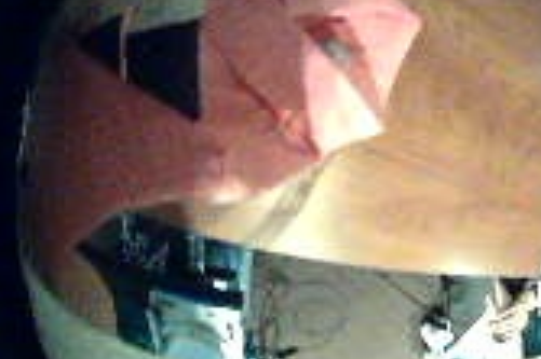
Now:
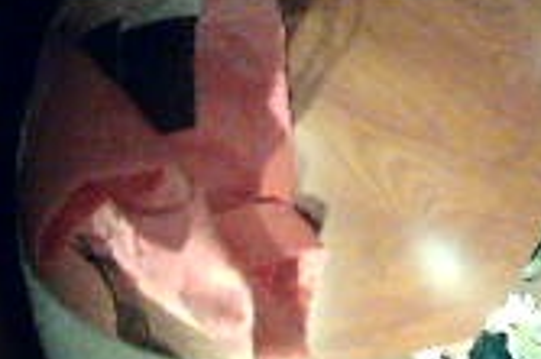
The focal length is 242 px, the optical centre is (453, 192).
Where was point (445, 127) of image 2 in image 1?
[487, 8]
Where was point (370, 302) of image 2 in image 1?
[435, 161]
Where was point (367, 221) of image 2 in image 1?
[436, 61]
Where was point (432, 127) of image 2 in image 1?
[479, 5]
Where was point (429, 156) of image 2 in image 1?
[479, 24]
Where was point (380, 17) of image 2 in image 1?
out of view
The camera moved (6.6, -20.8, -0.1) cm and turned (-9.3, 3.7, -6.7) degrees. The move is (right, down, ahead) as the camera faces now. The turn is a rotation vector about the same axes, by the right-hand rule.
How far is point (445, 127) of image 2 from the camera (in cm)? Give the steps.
Same point in image 1: (487, 8)
Lens distortion: too large to triangulate
Depth ≈ 22.5 cm
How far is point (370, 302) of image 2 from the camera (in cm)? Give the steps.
Same point in image 1: (435, 161)
Lens distortion: too large to triangulate
Depth ≈ 25.9 cm
